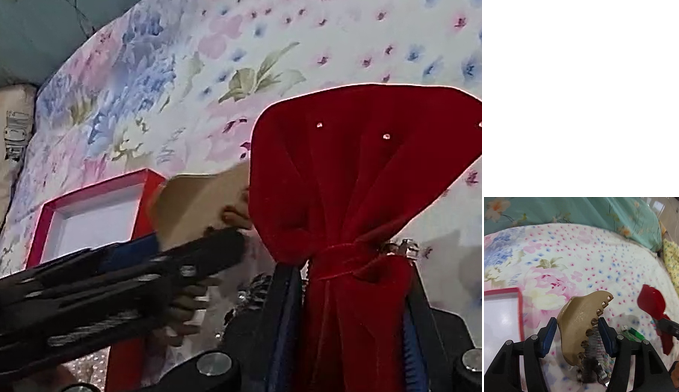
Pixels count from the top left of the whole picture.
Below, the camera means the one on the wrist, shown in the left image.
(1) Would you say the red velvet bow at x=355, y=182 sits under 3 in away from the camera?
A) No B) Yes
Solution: A) No
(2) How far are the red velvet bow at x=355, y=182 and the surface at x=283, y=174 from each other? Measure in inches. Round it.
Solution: 1 in
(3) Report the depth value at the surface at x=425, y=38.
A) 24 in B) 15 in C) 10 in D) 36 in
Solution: C) 10 in
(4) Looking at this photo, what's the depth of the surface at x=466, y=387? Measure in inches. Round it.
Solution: 3 in
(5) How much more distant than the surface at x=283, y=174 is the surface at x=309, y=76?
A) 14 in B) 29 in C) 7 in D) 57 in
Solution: C) 7 in
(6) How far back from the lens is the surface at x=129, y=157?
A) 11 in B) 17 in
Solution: B) 17 in
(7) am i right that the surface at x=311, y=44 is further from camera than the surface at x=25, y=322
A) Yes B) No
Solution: A) Yes
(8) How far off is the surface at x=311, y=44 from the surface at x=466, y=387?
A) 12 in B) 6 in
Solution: A) 12 in
